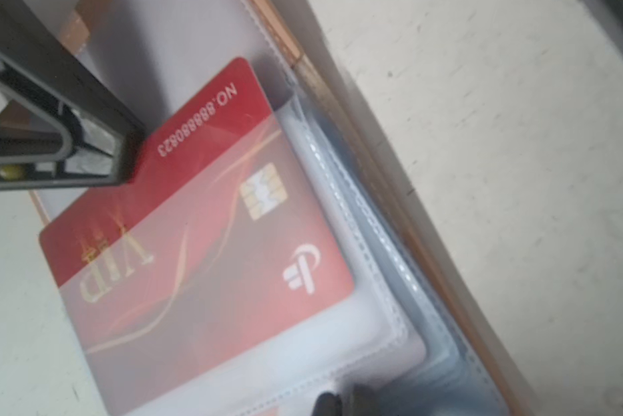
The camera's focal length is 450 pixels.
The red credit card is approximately 2.0 inches in width.
